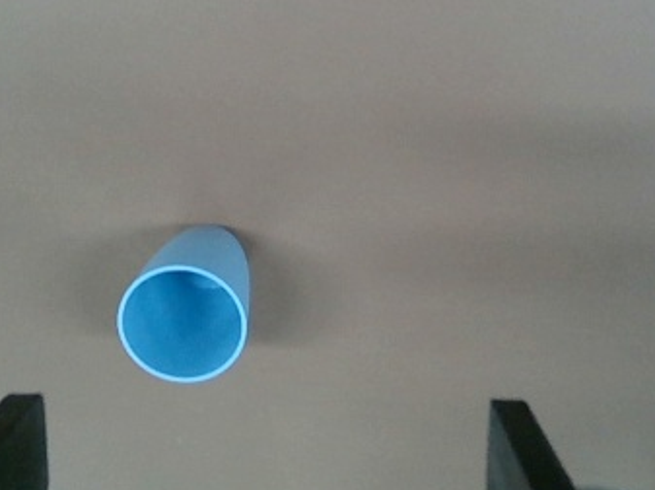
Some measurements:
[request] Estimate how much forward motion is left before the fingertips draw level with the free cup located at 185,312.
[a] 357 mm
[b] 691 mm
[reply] [a]
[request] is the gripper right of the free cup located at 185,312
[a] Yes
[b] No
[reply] [a]
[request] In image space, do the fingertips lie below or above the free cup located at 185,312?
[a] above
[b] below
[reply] [b]
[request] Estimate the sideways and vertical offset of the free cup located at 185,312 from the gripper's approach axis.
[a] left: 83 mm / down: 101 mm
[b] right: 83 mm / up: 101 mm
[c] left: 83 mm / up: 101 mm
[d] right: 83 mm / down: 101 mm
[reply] [a]
